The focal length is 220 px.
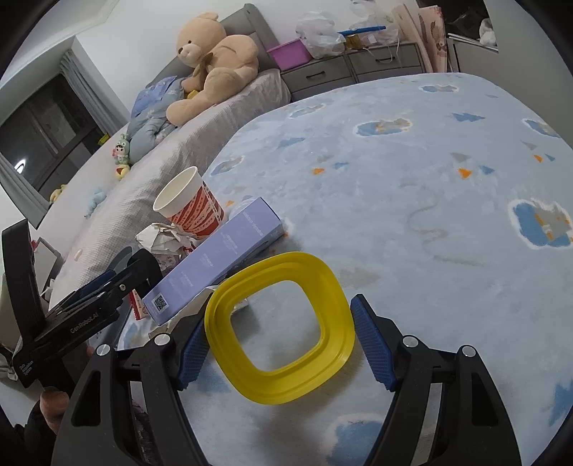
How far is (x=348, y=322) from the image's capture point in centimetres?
10.3

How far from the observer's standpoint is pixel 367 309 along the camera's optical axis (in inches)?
3.66

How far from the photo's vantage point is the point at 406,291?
0.424 feet

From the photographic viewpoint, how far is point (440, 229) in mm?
141

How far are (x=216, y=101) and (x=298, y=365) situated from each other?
47.38 inches

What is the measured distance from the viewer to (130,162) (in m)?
1.437

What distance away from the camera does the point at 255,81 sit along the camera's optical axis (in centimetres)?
103.9

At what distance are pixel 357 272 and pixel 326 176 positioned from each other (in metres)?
0.132

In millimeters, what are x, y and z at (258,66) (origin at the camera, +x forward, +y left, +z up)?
(1123, 191, 1158)

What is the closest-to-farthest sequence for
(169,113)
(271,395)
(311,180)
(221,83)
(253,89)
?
1. (271,395)
2. (311,180)
3. (221,83)
4. (253,89)
5. (169,113)

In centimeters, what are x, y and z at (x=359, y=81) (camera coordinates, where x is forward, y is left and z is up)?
(108.0, -46.3, 100.8)

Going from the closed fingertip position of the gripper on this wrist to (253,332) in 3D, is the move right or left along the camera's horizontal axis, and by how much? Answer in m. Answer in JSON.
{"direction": "left", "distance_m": 0.028}

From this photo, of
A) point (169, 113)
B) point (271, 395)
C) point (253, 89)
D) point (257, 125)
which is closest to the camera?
point (271, 395)

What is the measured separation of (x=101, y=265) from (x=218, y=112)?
73.1cm

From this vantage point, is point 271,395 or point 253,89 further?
point 253,89

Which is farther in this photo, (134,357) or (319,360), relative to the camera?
(319,360)

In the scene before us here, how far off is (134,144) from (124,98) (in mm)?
883

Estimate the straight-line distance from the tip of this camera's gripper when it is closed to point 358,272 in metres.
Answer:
0.059

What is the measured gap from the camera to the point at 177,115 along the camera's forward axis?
1.044 metres

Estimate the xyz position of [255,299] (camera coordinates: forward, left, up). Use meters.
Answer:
(0.183, 0.027, -0.051)

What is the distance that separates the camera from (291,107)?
0.495m

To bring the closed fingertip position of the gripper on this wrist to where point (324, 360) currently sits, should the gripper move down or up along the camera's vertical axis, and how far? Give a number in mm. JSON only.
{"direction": "down", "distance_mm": 27}

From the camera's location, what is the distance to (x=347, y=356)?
0.100m

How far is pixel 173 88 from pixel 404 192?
71.95 inches

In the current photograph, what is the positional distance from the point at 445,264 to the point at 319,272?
0.098 metres

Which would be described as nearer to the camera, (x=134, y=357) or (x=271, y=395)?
(x=134, y=357)

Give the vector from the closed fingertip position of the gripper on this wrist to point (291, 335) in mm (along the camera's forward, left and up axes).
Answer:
(19, -2, -32)
